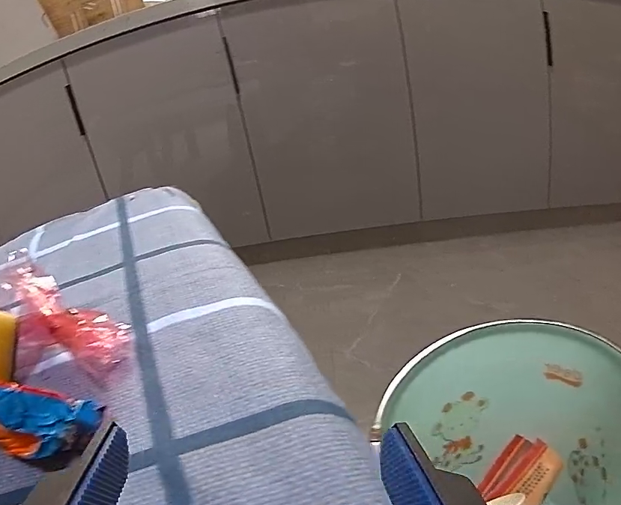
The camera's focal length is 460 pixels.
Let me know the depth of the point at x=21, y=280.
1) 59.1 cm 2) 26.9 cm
2) 26.9 cm
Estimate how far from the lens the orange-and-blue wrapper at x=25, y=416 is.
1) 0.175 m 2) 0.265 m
1) 0.175 m
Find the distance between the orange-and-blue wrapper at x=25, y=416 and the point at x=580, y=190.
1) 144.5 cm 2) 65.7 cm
1) 144.5 cm
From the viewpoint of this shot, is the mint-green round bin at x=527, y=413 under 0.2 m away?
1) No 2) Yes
1) No
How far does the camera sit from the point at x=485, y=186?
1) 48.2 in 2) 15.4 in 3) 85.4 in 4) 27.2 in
1) 48.2 in
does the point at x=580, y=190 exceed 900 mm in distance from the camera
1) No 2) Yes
2) Yes
